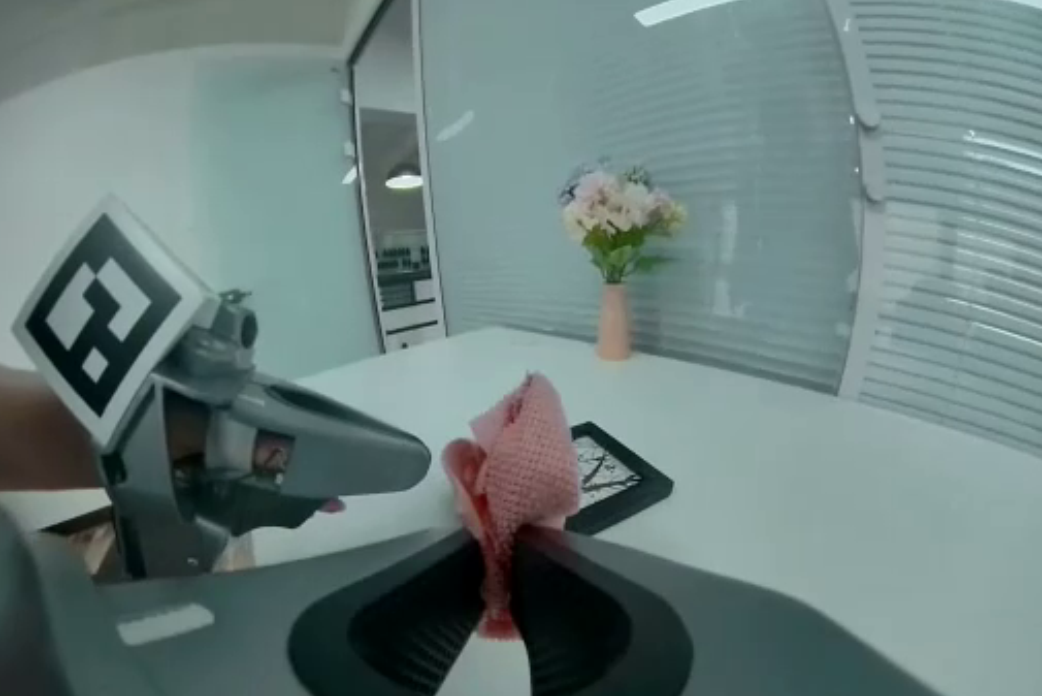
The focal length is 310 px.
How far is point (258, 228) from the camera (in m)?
1.343
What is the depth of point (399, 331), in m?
2.201
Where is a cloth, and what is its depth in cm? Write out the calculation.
Pixel: (514, 459)
Edges: (463, 519), (578, 494)
Span in the image = sqrt((578 - 463)^2 + (519 - 494)^2) = 118 px
True span ≈ 4.1 cm
Depth = focal length * true span / span in the image = 310 * 4.1 / 118 = 10.8 cm
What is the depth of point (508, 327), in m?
0.831
